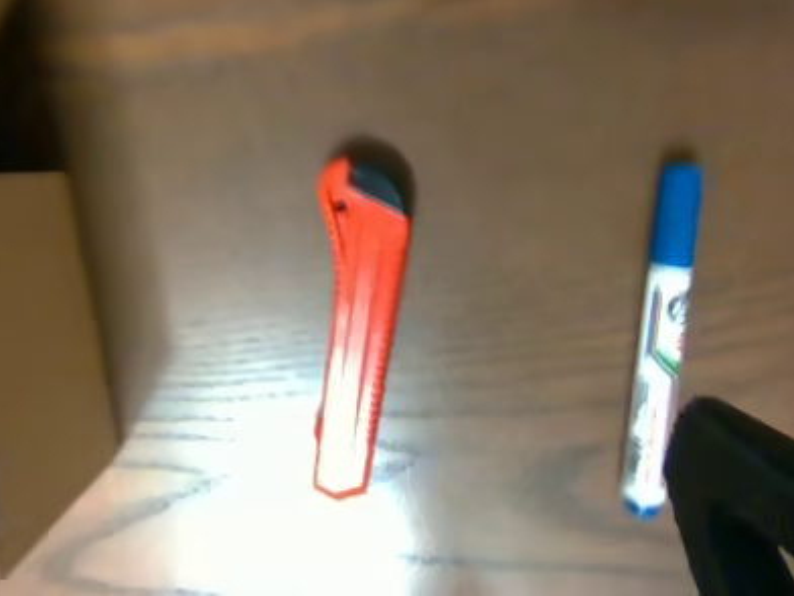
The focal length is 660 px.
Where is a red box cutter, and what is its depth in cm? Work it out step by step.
Pixel: (369, 221)
Opposite edges: (359, 493), (364, 165)
Apparent size = √((364 − 359)² + (493 − 165)²) = 328 px
Real size ≈ 14.0 cm
Distance from the camera = focal length × real size / apparent size = 660 × 14.0 / 328 = 28.2 cm
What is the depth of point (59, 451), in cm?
25.7
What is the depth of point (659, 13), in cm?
24.3
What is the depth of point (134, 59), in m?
0.28
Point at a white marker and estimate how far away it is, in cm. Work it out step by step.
Pixel: (665, 311)
Opposite edges: (640, 518), (682, 163)
Apparent size = √((682 − 640)² + (518 − 163)²) = 357 px
Real size ≈ 14.0 cm
Distance from the camera = focal length × real size / apparent size = 660 × 14.0 / 357 = 25.9 cm
